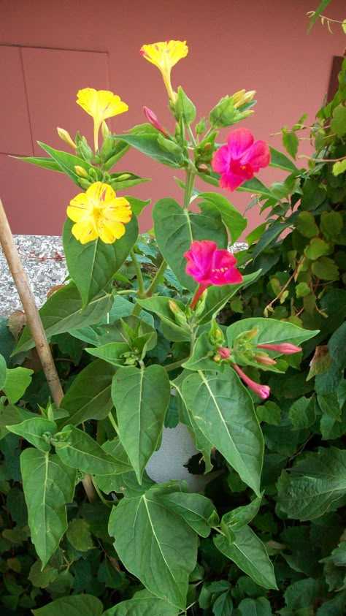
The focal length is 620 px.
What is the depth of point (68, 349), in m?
0.454
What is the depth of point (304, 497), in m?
0.462
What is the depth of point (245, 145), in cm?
29.7
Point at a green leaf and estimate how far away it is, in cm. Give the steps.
Pixel: (228, 420)
Endpoints: (200, 372), (258, 493)
Span in the image = sqrt((258 - 200)^2 + (493 - 372)^2) = 134 px
Real span: about 7.0 cm
Depth = focal length * real span / span in the image = 620 * 7.0 / 134 = 32.4 cm
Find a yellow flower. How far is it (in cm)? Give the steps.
Pixel: (98, 214)
Endpoints: (71, 219), (130, 209)
Span in the image = sqrt((130 - 71)^2 + (219 - 209)^2) = 60 px
Real span: about 2.9 cm
Depth = focal length * real span / span in the image = 620 * 2.9 / 60 = 30.0 cm
